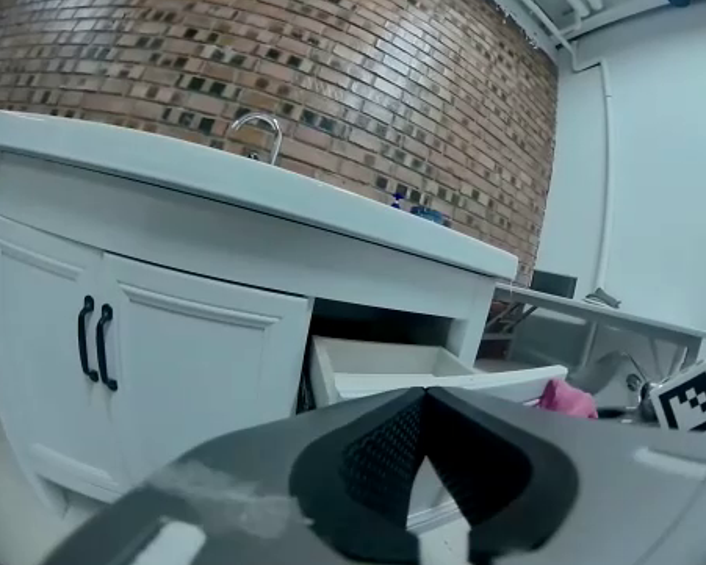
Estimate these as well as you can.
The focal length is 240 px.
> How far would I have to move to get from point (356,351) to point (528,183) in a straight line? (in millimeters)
1265
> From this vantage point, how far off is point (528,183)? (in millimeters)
972
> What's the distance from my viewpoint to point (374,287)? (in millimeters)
352
